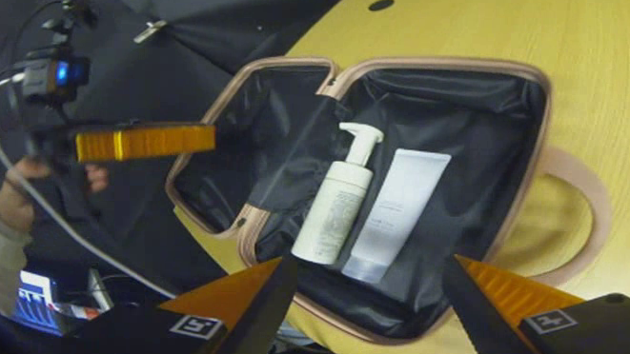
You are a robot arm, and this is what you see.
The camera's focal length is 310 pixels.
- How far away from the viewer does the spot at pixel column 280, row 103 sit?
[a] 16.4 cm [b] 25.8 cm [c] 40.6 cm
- c
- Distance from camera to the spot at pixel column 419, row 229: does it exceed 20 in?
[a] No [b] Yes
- a
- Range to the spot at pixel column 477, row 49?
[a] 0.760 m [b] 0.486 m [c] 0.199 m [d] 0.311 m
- d
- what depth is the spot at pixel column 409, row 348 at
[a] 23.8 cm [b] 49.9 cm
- a
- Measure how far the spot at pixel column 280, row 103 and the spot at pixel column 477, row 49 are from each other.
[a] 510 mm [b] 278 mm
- b
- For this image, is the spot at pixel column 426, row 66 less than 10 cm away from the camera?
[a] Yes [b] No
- b
